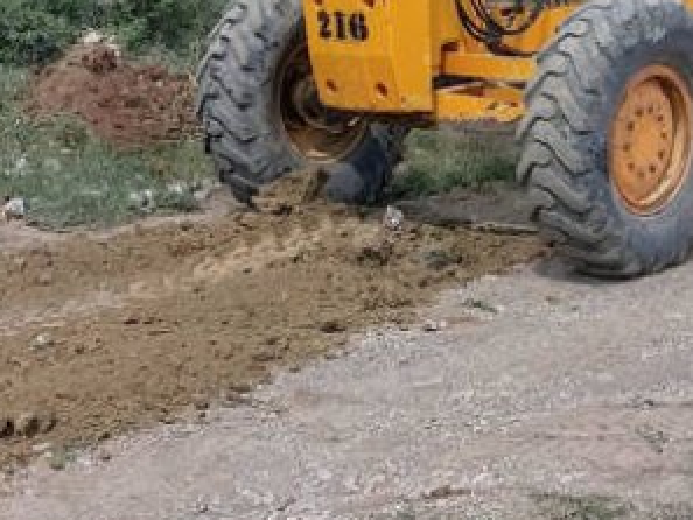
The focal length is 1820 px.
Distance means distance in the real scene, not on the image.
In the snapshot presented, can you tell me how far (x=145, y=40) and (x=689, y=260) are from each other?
549 cm

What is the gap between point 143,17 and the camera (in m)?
12.6

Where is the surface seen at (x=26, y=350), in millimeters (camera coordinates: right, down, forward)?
(-1202, 341, 7007)

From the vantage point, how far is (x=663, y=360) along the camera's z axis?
21.9ft

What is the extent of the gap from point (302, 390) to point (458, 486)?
1.13 metres

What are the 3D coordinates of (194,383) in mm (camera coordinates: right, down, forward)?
(-531, 434, 6496)

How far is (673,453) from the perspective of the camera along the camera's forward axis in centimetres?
565

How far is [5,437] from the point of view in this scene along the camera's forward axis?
19.8 ft

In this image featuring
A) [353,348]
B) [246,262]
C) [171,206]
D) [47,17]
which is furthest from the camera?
[47,17]

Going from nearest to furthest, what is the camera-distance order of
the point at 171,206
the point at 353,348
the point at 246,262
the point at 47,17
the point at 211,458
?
the point at 211,458 → the point at 353,348 → the point at 246,262 → the point at 171,206 → the point at 47,17

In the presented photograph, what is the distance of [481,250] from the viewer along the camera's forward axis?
827cm

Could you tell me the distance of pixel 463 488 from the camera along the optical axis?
5.47m

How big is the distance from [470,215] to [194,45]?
13.2 ft

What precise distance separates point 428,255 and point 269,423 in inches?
83.4

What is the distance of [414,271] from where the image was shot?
26.0 ft

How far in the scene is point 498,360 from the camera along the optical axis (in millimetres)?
6765

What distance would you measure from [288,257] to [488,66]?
49.0 inches

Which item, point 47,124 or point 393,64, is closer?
point 393,64

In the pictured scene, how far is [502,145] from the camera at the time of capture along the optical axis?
419 inches

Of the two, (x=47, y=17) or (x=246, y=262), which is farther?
(x=47, y=17)

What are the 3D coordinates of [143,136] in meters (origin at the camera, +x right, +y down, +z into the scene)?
(-1.22, -0.75, 11.08)

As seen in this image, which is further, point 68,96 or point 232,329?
point 68,96

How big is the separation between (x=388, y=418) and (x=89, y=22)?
705 cm
